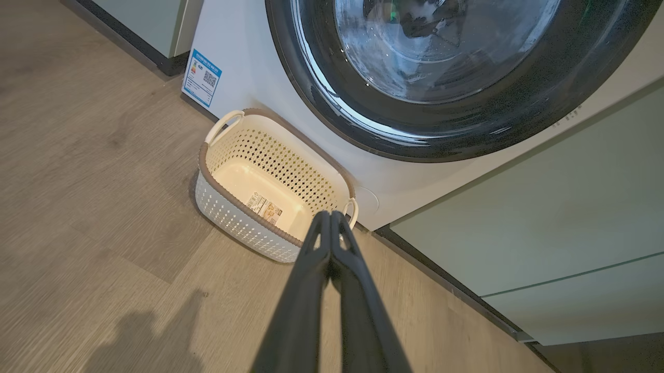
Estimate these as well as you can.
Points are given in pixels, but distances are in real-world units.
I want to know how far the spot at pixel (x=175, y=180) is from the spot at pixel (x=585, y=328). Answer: approx. 47.2 inches
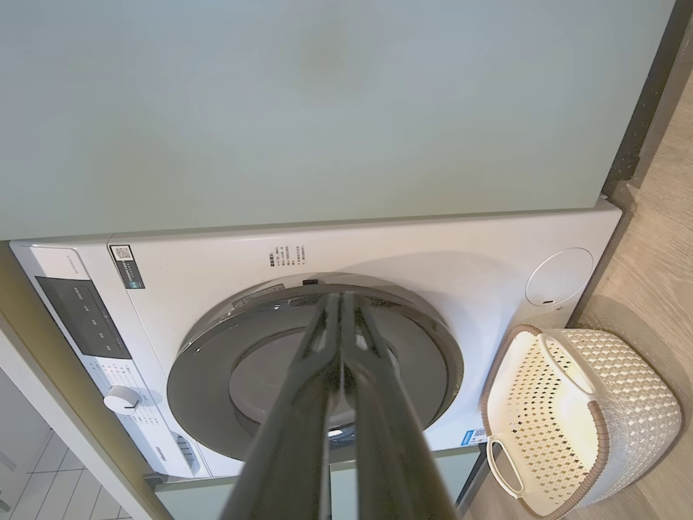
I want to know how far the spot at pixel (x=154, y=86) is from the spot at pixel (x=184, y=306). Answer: approx. 10.6 inches
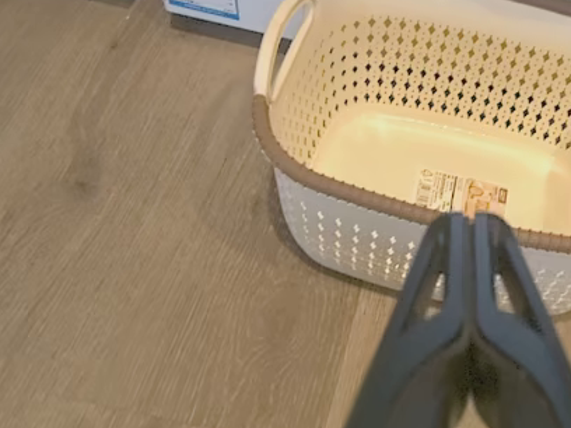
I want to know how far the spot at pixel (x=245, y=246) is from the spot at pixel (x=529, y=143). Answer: approx. 10.3 inches
